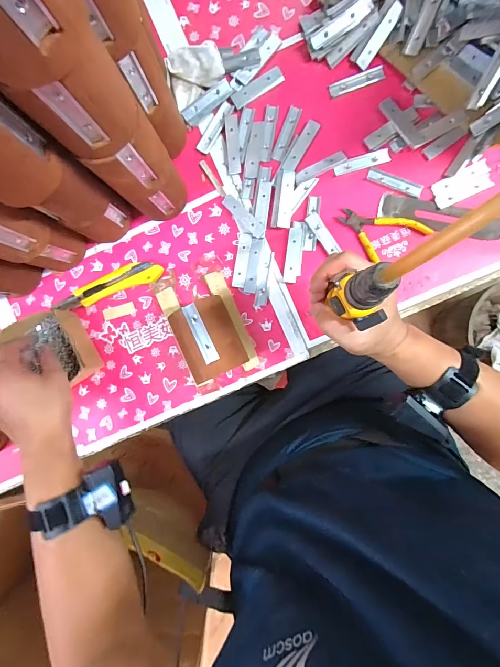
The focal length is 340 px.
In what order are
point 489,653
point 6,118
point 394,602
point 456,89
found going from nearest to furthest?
point 489,653 → point 394,602 → point 6,118 → point 456,89

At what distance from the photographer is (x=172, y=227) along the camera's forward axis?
0.511 m

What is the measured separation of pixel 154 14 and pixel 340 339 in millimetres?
541

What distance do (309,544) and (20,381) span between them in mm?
345

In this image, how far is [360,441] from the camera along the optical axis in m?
0.421

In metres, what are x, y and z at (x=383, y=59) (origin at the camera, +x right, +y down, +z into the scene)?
(0.188, -0.386, 0.478)

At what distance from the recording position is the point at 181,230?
20.09 inches

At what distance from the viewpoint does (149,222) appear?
20.25 inches

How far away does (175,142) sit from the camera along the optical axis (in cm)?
47.0

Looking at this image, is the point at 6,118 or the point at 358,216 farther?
the point at 358,216

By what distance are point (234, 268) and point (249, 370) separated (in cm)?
15.2

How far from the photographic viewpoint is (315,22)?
473 mm

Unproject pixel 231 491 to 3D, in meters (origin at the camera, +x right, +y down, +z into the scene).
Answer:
(-0.028, 0.237, 0.508)

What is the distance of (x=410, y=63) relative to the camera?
0.470m

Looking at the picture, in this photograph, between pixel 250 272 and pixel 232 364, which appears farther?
pixel 250 272

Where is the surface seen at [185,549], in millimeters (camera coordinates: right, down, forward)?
(-98, 329, 516)

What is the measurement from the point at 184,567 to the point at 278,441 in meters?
0.225

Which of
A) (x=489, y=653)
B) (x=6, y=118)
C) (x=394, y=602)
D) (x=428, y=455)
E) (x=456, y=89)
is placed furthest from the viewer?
(x=456, y=89)

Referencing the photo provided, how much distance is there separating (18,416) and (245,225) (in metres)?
0.371

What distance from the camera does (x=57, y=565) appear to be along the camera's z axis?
33.8cm

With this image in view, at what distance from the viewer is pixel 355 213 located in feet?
1.599

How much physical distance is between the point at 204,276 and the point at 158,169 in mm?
163

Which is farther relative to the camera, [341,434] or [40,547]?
[341,434]
